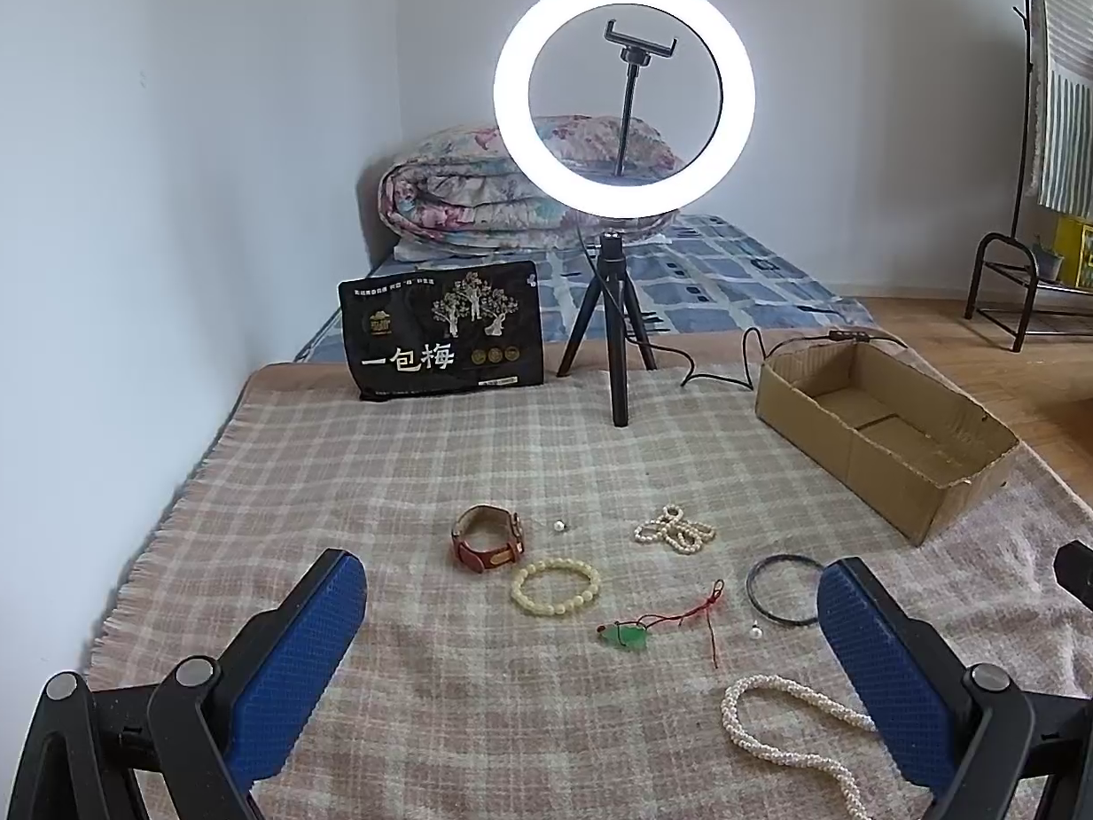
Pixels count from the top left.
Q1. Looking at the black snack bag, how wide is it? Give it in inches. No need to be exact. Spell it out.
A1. Six inches

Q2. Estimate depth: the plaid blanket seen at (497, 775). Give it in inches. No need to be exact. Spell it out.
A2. Ten inches

